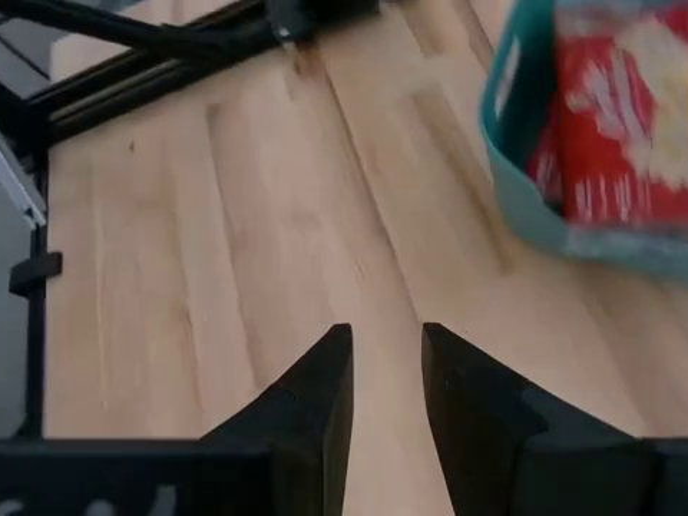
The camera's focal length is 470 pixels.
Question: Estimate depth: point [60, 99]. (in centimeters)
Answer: 54.1 cm

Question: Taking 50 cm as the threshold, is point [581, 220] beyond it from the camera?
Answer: no

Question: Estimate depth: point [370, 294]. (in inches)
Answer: 14.6 in

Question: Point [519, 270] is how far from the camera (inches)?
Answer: 13.6 in

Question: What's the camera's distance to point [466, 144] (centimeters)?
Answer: 40.3 cm

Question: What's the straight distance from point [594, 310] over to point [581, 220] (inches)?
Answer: 3.5 in

